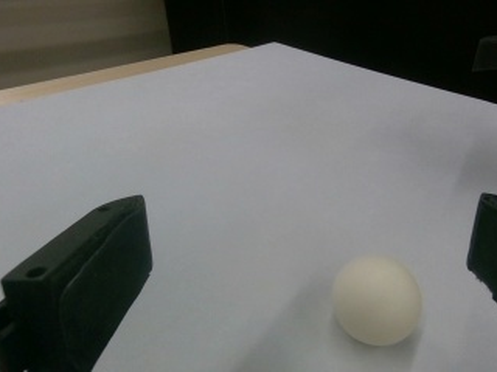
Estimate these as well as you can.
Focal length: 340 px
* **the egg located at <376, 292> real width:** 39 millimetres
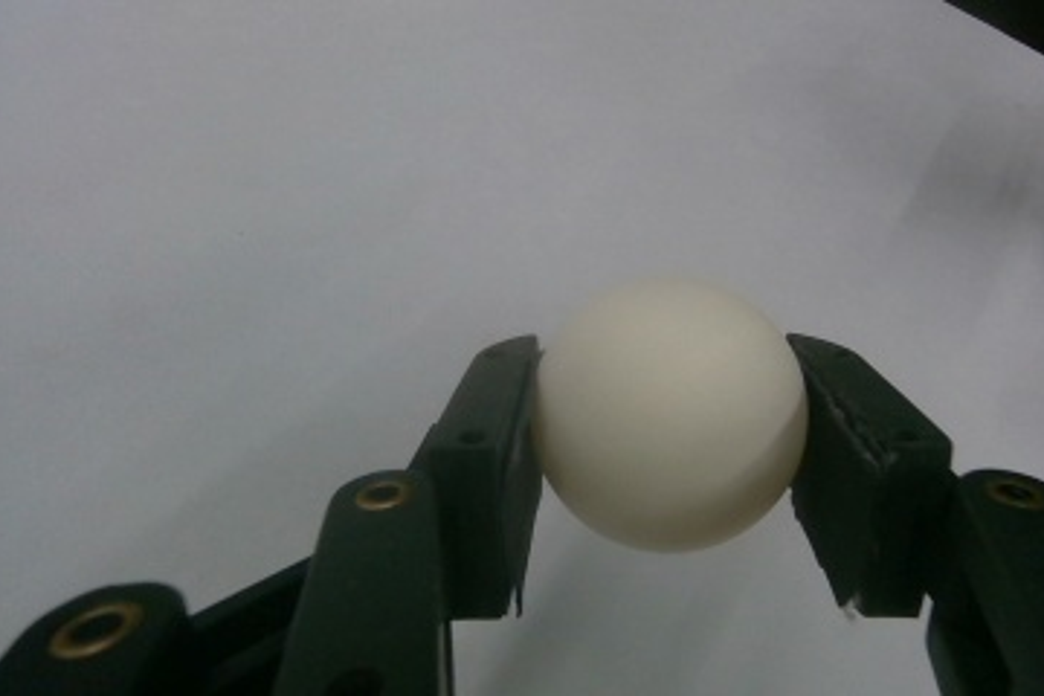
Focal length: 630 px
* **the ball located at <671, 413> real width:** 33 millimetres
